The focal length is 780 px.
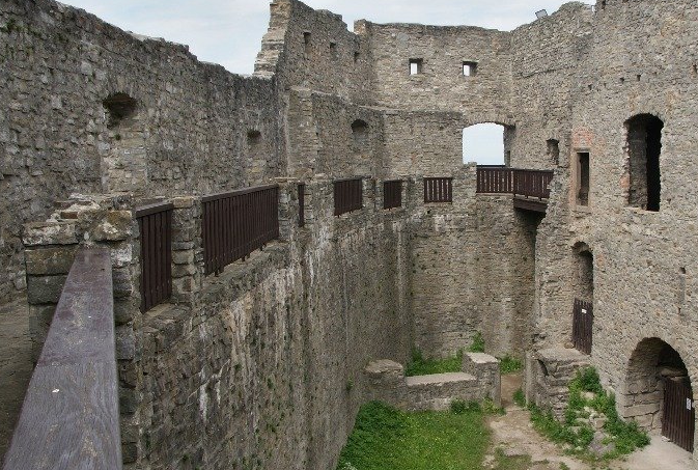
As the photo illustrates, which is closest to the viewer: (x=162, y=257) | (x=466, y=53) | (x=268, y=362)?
(x=162, y=257)

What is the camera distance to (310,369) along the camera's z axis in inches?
417

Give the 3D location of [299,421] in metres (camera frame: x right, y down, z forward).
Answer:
(-0.61, 2.30, 9.58)

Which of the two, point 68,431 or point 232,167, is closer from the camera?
point 68,431

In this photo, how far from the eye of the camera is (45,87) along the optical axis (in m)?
8.34

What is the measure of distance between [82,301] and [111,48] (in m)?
7.28

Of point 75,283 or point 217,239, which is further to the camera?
point 217,239

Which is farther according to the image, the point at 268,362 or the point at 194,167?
the point at 194,167

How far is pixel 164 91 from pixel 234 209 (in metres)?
4.86

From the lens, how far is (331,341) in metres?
12.6

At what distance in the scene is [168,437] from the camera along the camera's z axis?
5008mm

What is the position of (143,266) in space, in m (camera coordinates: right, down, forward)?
(-1.34, 0.21, 5.21)

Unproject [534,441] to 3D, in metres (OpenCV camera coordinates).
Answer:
(3.60, 4.01, 14.71)

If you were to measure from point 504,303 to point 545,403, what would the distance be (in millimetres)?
4541

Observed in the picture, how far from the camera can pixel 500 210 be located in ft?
66.3

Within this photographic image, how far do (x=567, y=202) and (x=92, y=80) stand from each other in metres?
11.0

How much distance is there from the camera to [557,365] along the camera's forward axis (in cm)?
1591

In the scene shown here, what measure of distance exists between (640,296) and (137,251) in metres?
11.4

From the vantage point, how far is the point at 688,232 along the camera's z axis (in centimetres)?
1262

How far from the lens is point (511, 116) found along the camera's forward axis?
2399 cm

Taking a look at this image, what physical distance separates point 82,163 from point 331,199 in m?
4.84

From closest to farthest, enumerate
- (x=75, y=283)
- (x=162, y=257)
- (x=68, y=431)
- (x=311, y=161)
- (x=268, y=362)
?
(x=68, y=431) → (x=75, y=283) → (x=162, y=257) → (x=268, y=362) → (x=311, y=161)

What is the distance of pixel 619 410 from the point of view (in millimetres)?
14528
